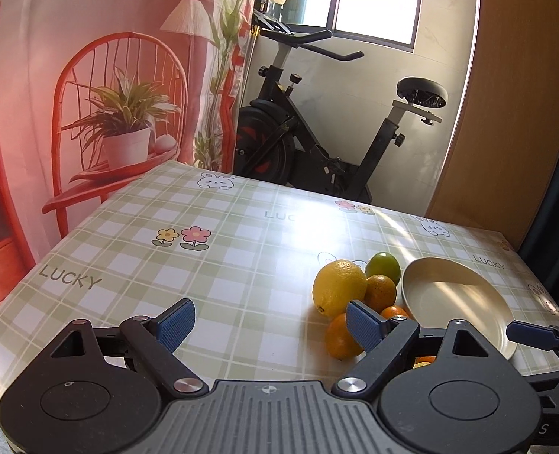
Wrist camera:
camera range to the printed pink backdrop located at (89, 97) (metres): 0.427
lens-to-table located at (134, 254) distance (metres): 0.307
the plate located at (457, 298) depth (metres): 0.322
